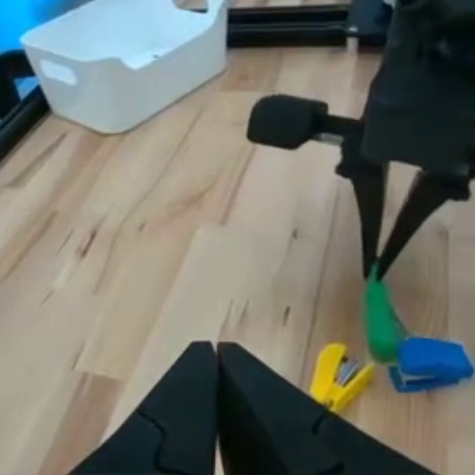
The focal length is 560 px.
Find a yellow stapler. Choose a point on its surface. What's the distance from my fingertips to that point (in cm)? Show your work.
Where the fingertips would meet: pixel (217, 365), depth ≈ 11.0 cm
Yellow stapler: pixel (342, 375), depth ≈ 30.0 cm
Forward = object depth - fingertip depth = 30.0 - 11.0 = 19.0 cm
Right of the fingertips ≈ 8.6 cm
Down from the fingertips ≈ 3.9 cm
Straight-line distance = √(forward² + right² + down²) = √(19.0² + 8.6² + 3.9²) = 21.2 cm
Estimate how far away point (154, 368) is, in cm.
33.9
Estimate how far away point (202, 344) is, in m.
0.10
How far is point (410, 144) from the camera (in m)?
0.26
